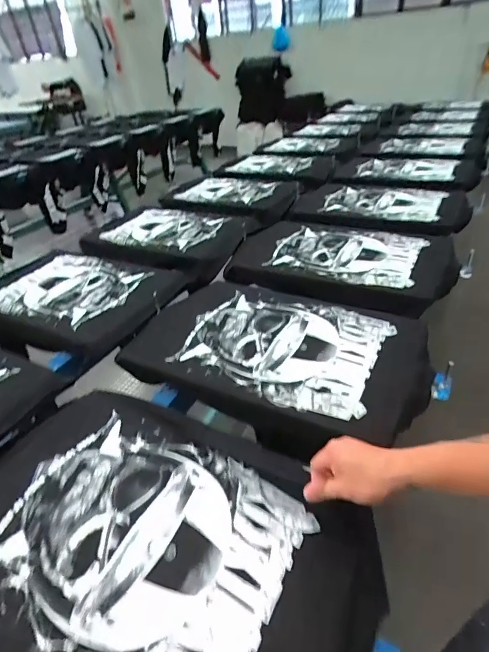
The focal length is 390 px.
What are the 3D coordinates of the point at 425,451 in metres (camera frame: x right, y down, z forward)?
(0.212, 0.147, 0.461)

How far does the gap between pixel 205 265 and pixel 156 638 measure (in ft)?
3.919

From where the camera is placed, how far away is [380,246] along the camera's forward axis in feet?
4.358

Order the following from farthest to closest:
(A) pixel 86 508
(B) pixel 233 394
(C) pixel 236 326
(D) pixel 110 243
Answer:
1. (D) pixel 110 243
2. (C) pixel 236 326
3. (B) pixel 233 394
4. (A) pixel 86 508

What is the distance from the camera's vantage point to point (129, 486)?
65.9 cm

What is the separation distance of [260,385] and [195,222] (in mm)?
982

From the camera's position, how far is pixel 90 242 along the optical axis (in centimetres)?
162.4

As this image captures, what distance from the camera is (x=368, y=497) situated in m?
0.481

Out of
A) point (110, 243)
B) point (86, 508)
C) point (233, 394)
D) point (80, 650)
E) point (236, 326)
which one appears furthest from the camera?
point (110, 243)

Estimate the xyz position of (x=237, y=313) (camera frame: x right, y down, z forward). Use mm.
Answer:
(-18, -34, 1058)

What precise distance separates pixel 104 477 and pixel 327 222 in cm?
121.8

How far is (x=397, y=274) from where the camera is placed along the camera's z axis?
1.160 m

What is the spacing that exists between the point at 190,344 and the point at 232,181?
4.766ft

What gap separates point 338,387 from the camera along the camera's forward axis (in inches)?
31.72

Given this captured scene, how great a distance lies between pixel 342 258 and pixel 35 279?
3.408ft

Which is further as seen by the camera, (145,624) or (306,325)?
(306,325)

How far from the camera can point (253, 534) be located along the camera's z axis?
57.6 cm

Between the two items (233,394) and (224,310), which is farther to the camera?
(224,310)

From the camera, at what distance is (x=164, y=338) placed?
1.046 meters

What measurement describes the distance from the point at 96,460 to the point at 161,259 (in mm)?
976

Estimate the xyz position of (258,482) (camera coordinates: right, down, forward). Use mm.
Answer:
(22, 246, 614)

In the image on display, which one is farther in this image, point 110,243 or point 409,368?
point 110,243

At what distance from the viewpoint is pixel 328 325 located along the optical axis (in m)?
0.970
